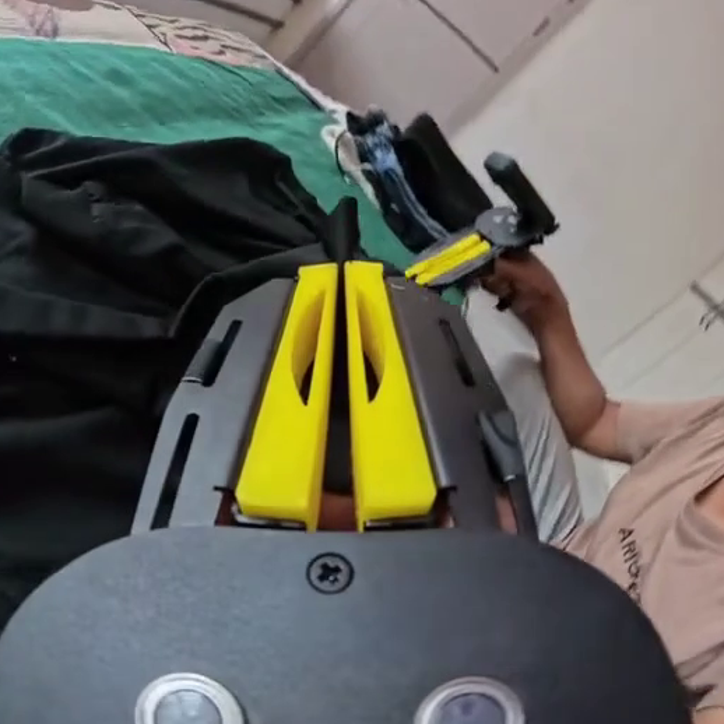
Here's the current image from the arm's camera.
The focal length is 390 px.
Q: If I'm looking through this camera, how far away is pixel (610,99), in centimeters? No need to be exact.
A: 198 centimeters
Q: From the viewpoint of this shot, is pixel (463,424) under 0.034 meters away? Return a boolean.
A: false
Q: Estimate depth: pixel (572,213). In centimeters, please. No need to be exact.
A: 250 centimeters
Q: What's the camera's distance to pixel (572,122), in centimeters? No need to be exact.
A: 213 centimeters
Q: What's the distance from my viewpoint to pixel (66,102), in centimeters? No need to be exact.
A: 33 centimeters
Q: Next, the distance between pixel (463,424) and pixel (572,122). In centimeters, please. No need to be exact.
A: 296 centimeters
